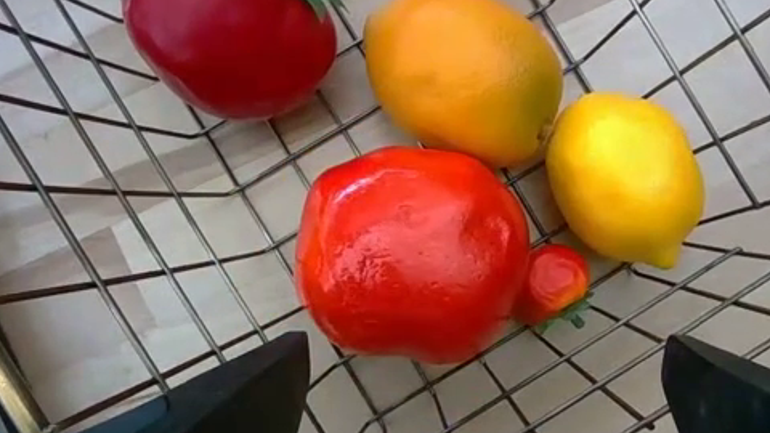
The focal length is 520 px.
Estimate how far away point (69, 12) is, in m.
0.219
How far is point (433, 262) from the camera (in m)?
0.162
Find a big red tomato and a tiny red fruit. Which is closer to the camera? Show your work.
Big red tomato: pixel (416, 254), depth ≈ 16.1 cm
Tiny red fruit: pixel (555, 278), depth ≈ 19.8 cm
Comparison: 16.1 < 19.8
Answer: big red tomato
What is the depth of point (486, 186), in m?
0.173
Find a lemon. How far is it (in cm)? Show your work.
Pixel: (628, 175)
Edge pixels: (609, 257), (640, 98)
Span in pixels = √((640 - 609)² + (257 - 98)²) = 162 px
True span ≈ 5.8 cm
Distance from the camera = focal length × true span / span in pixels = 520 × 5.8 / 162 = 18.6 cm
